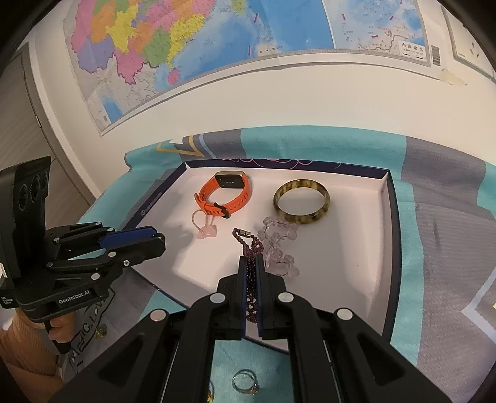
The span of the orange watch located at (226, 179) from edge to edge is 6.6 centimetres.
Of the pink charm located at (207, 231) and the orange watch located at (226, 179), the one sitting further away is the orange watch.
